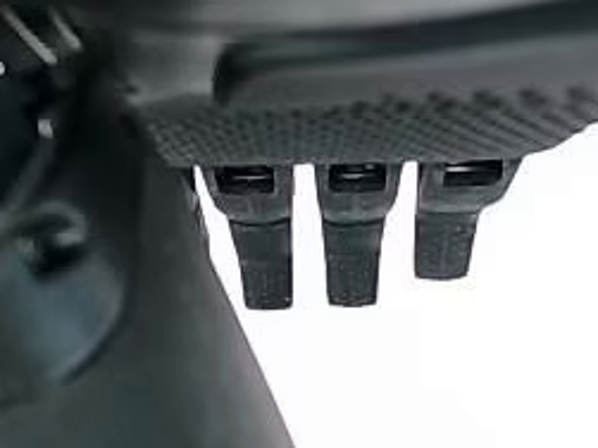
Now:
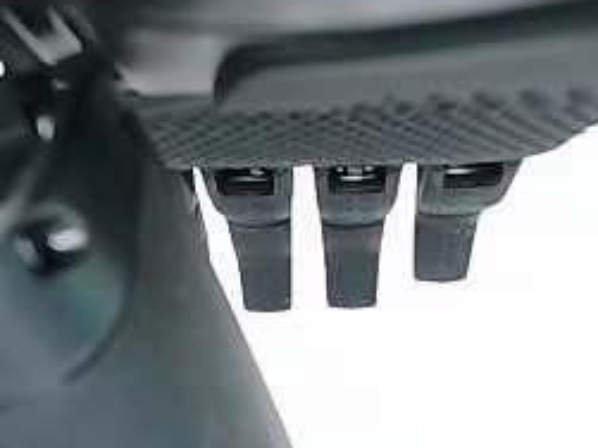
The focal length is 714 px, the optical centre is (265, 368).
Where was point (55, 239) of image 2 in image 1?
moved
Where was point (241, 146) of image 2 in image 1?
on the gripper
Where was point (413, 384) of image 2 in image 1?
out of view
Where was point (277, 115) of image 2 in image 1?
on the gripper
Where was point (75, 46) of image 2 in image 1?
on the gripper
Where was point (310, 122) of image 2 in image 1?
on the gripper
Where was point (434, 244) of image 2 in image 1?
on the gripper
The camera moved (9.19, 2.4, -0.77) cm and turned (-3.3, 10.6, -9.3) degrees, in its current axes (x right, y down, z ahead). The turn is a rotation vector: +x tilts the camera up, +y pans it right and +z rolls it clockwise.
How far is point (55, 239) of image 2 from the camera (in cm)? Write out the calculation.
Match in image 1: it moved, so can't triangulate
Estimated depth ≈ 5.1 cm
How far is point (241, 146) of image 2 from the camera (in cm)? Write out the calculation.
Match in image 1: it moves with the camera, so can't triangulate
Estimated depth ≈ 7.7 cm
